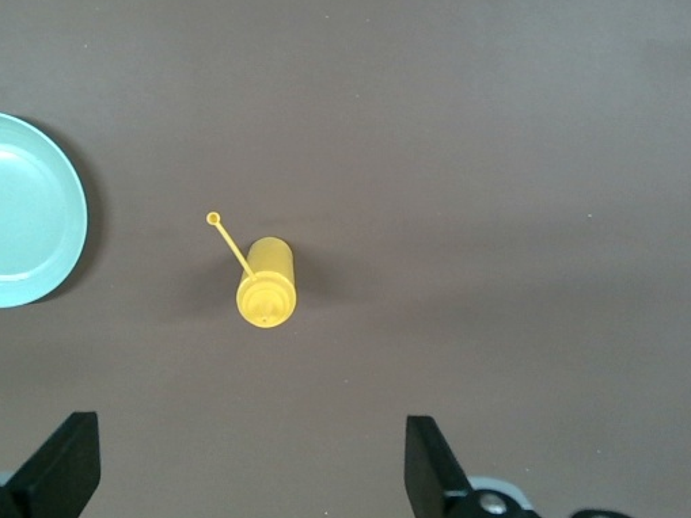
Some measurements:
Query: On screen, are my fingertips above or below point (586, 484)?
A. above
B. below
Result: A
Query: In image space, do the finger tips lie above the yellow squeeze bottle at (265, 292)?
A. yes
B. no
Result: B
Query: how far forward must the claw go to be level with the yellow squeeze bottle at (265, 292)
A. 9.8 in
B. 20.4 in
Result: A
